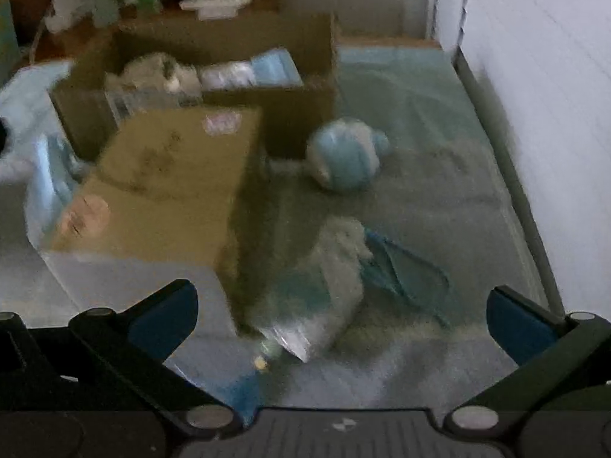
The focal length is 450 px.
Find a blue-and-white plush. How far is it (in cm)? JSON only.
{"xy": [344, 154], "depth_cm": 27.6}
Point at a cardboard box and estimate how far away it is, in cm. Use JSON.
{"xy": [293, 113], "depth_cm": 29.9}
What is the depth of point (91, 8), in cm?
80.6
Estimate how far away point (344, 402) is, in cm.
19.0
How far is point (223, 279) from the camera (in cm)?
19.2
